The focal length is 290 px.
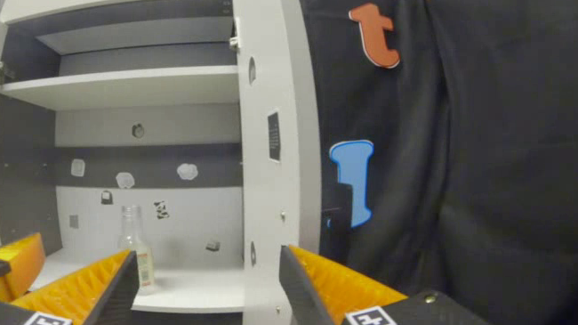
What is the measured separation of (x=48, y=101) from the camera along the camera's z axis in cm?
45.6

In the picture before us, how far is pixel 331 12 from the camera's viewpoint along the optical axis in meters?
0.816

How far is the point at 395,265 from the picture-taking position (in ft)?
3.104

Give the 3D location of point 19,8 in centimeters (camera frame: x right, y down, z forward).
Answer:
(-49.5, -33.8, 27.8)

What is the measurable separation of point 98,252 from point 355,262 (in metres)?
0.803

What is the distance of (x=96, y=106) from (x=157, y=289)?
1.735ft

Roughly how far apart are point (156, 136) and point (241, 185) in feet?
0.884

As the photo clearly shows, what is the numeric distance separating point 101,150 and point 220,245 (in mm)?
436

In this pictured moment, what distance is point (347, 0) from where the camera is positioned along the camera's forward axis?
0.836 m

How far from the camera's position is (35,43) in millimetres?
403

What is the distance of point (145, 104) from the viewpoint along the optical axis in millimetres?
625

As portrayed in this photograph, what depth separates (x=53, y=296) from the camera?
74 mm

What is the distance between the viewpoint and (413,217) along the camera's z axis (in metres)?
0.912

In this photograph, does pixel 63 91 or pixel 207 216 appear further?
pixel 207 216

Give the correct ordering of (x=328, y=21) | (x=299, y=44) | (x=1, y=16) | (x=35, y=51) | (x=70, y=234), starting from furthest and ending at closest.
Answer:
(x=328, y=21), (x=70, y=234), (x=35, y=51), (x=1, y=16), (x=299, y=44)

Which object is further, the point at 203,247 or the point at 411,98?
the point at 411,98

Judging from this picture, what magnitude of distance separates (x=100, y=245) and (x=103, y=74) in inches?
21.72

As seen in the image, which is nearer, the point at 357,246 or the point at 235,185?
the point at 235,185

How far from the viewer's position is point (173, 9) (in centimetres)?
42.7

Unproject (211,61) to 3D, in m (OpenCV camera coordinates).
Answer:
(-0.190, -0.292, 0.664)

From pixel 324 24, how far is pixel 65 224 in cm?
104.5

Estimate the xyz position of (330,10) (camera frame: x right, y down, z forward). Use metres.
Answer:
(0.172, -0.552, 0.816)

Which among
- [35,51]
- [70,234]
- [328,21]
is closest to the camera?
[35,51]
